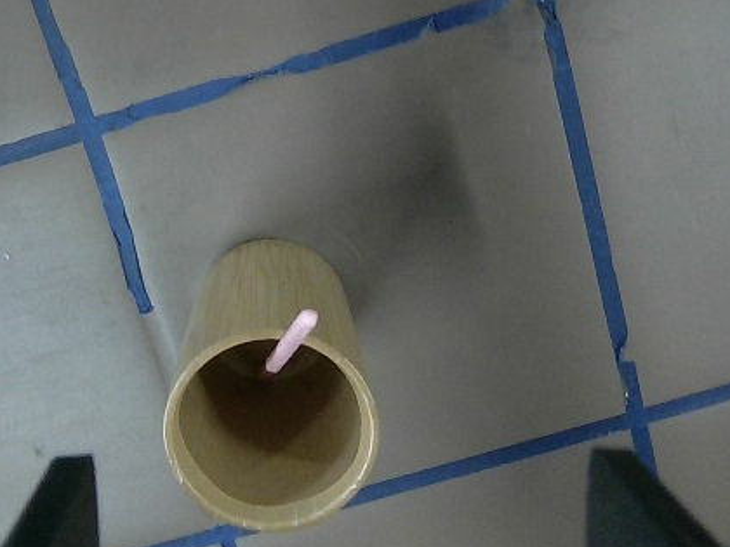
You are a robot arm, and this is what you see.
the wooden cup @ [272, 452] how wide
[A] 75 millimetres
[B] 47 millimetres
[A]
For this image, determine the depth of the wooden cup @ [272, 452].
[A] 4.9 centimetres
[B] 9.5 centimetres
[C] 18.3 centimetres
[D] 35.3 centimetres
[D]
